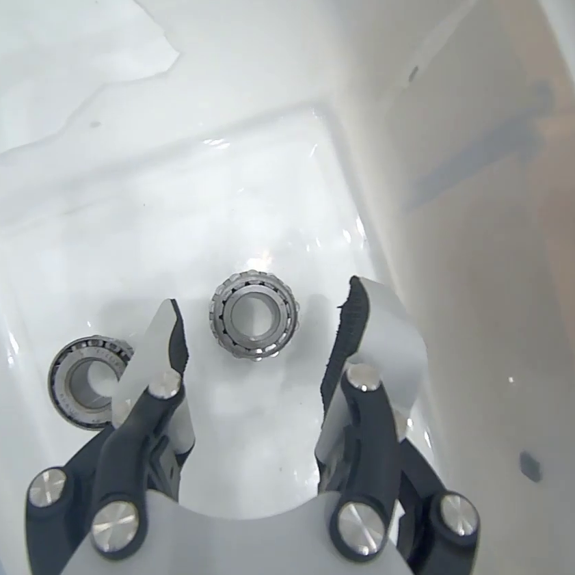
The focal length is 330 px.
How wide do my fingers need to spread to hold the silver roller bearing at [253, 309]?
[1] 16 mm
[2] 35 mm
[2]
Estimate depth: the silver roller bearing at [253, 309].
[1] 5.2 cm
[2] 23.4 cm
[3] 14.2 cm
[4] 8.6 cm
[3]
